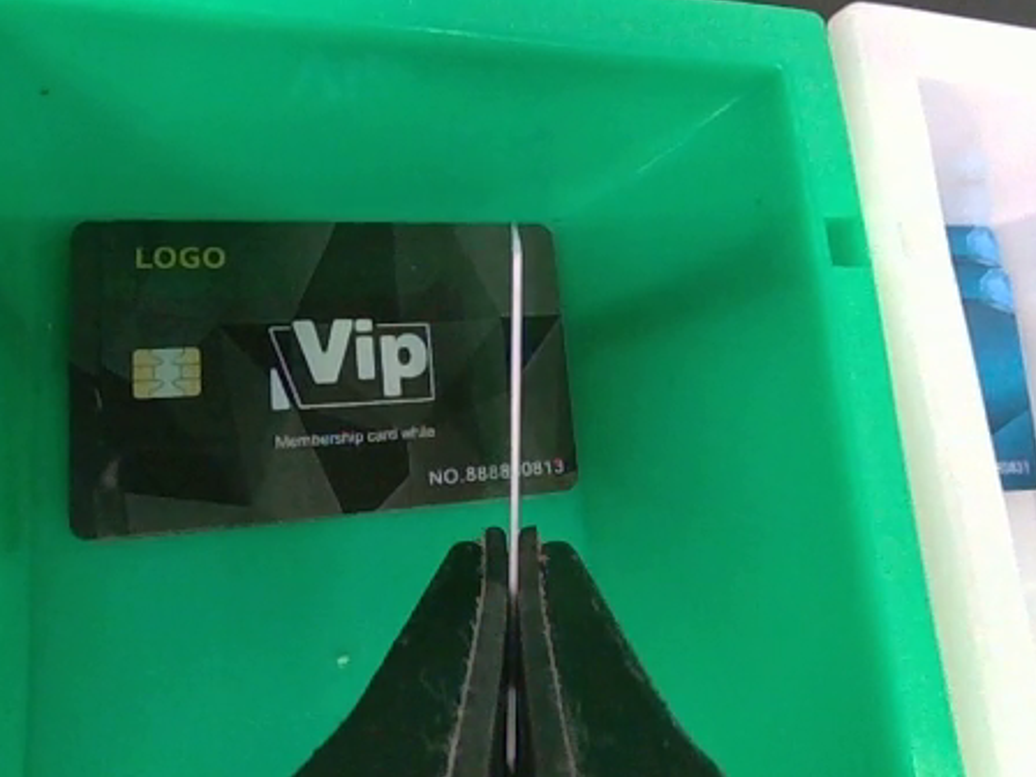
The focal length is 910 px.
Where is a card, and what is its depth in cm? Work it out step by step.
Pixel: (269, 371)
Endpoints: (70, 380), (507, 380)
Apparent span = 507 - 70 = 437 px
Real span: about 7.7 cm
Distance = focal length * real span / apparent span = 910 * 7.7 / 437 = 16.0 cm
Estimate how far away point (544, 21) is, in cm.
11.2
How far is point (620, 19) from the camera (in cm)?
11.7
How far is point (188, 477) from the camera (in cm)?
15.2
